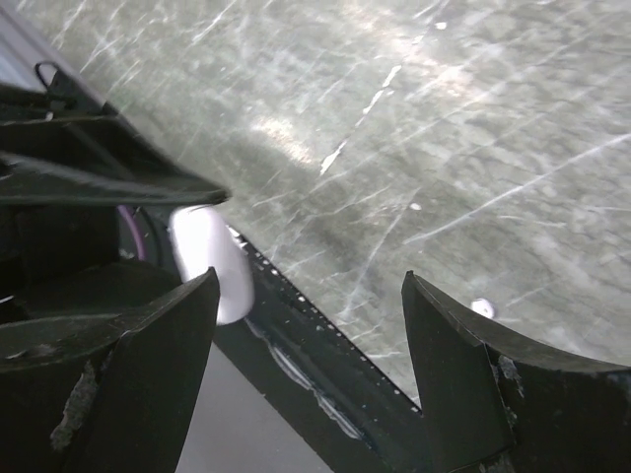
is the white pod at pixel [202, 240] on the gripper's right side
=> No
